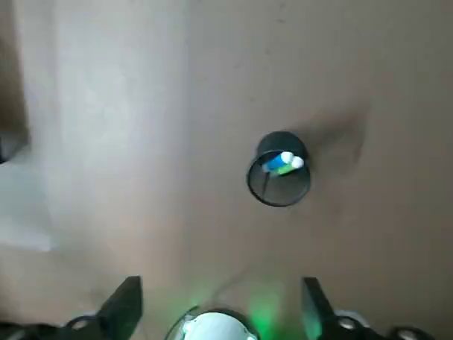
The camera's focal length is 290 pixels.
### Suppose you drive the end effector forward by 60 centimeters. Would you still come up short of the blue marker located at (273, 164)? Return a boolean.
False

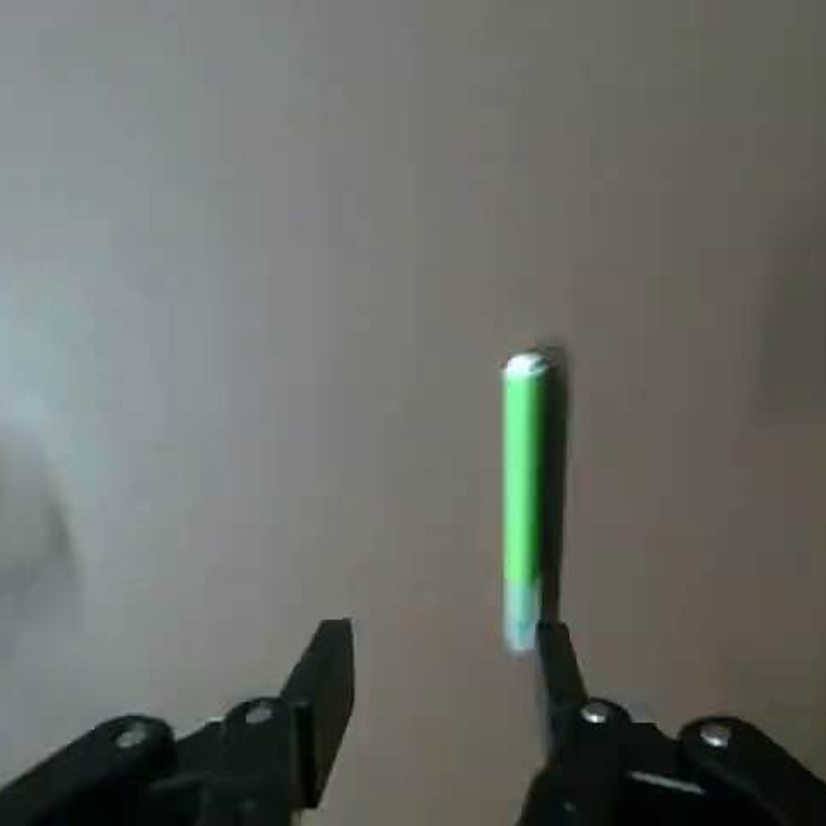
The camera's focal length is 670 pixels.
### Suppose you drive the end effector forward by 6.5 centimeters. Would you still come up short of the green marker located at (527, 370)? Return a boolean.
True

